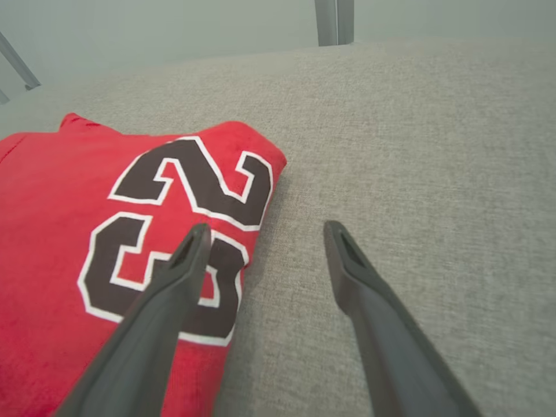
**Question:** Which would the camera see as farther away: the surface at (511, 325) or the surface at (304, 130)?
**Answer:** The surface at (304, 130).

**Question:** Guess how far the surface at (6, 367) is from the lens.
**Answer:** 10.5 centimeters.

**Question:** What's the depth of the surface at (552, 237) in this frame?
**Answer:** 12.8 centimeters.

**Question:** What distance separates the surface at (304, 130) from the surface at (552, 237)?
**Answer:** 14.3 centimeters.

